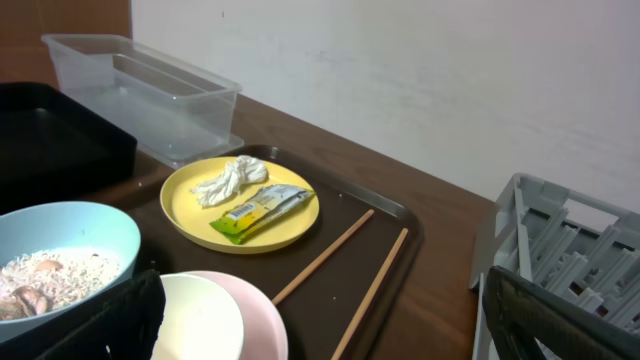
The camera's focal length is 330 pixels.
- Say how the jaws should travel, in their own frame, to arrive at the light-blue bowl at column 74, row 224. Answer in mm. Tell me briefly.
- It's 215 mm left, 84 mm down and 168 mm forward.
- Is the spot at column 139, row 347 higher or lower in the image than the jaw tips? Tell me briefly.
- In the image, the spot at column 139, row 347 appears lower than the jaw tips.
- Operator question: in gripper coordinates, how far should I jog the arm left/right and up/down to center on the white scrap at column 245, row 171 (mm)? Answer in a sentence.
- It's 98 mm left and 101 mm down in the gripper's frame.
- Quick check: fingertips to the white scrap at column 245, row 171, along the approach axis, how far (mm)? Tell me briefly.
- It's 328 mm.
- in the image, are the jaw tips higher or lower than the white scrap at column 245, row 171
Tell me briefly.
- The jaw tips are lower in the image.
